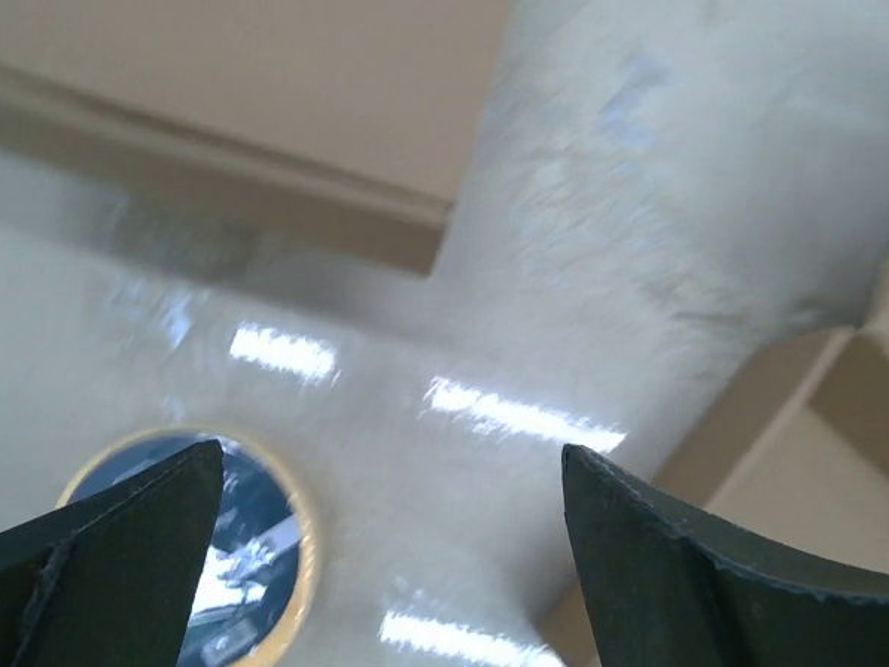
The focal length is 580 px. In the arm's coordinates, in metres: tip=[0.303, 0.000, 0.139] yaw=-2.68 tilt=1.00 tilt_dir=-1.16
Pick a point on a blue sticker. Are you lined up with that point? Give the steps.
Blue sticker: pixel (249, 579)
Spot straight below the gripper: (381, 457)
Error right in the picture ≈ -0.051 m
Error up in the picture ≈ -0.047 m
Picture right, in the arm's axes = (cos(yaw), sin(yaw)) = (cos(-2.68), sin(-2.68)) = (-0.895, -0.445)
Picture up, in the arm's axes = (-sin(yaw), cos(yaw)) = (0.445, -0.895)
Move = error right × picture right + error up × picture up = -0.051 × (-0.895, -0.445) + (-0.047) × (0.445, -0.895) = (0.025, 0.065) m
New position = tip + move = (0.303, 0.000) + (0.025, 0.065) = (0.328, 0.065) m
Distance to move = √(0.025² + 0.065²) = 0.070 m
Lined up (within 0.02 m)? 0.070 ≥ 0.02, so no
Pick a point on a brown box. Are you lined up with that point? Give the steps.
Brown box: pixel (314, 119)
Spot straight below the gripper: (381, 457)
Error right in the picture ≈ -0.022 m
Error up in the picture ≈ 0.095 m
Picture right, in the arm's axes = (cos(yaw), sin(yaw)) = (cos(-2.68), sin(-2.68)) = (-0.895, -0.445)
Picture up, in the arm's axes = (-sin(yaw), cos(yaw)) = (0.445, -0.895)
Move = error right × picture right + error up × picture up = -0.022 × (-0.895, -0.445) + 0.095 × (0.445, -0.895) = (0.062, -0.075) m
New position = tip + move = (0.303, 0.000) + (0.062, -0.075) = (0.365, -0.075) m
Distance to move = √(0.062² + (-0.075)²) = 0.097 m
Lined up (within 0.02 m)? 0.097 ≥ 0.02, so no
